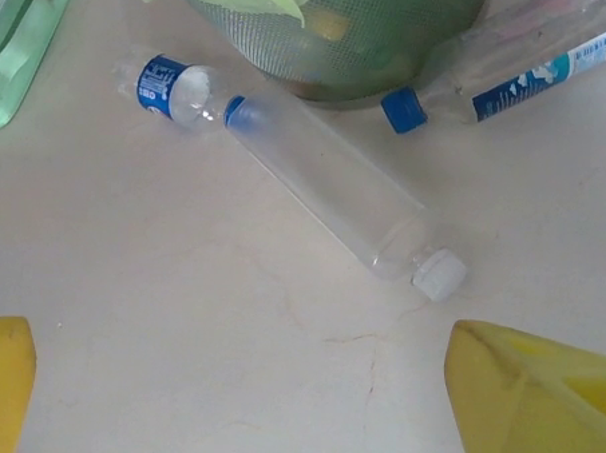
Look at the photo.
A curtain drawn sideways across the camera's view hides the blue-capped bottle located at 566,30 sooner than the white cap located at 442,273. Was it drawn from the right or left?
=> right
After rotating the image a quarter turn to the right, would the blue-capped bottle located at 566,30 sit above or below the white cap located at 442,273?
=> below
